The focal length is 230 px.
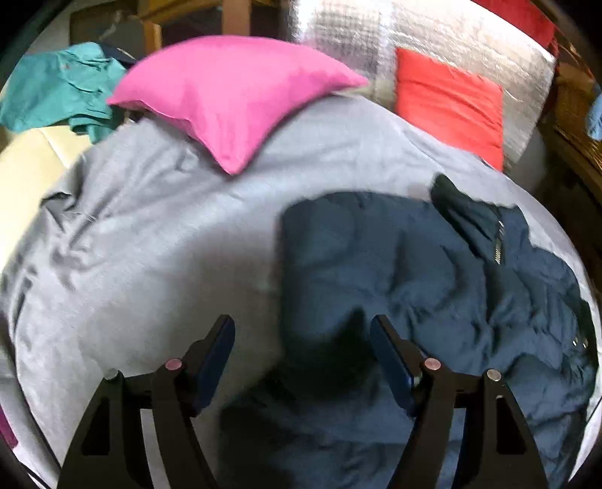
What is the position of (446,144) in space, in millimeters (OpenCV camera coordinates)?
(360, -276, 429)

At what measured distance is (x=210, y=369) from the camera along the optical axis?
7.4 cm

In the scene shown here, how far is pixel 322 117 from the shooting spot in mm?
350

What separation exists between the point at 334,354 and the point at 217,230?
0.558ft

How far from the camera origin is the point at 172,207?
9.89 inches

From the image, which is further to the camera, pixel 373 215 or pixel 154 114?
pixel 154 114

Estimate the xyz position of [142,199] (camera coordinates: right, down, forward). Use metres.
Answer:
(-0.227, -0.083, 0.267)

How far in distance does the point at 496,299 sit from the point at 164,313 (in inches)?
10.72

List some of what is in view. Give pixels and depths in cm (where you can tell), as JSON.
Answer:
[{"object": "grey bedsheet", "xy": [150, 256], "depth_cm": 20.4}, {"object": "pink pillow", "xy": [233, 94], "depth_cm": 22.6}, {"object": "dark navy jacket", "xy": [414, 285], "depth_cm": 14.4}, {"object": "red pillow", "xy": [451, 105], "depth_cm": 44.7}, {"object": "silver padded panel", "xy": [376, 34]}]

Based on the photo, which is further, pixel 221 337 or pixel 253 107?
pixel 253 107

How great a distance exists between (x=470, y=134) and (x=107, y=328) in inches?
33.25

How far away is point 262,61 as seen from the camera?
0.239 meters

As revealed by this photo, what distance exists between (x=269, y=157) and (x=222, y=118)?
0.392ft

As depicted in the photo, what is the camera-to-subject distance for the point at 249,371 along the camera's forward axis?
0.147 m

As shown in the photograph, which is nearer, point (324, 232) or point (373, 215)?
point (324, 232)

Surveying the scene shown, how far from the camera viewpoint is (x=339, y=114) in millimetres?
354

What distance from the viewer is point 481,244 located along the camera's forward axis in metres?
0.198

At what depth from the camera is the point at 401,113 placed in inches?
19.57
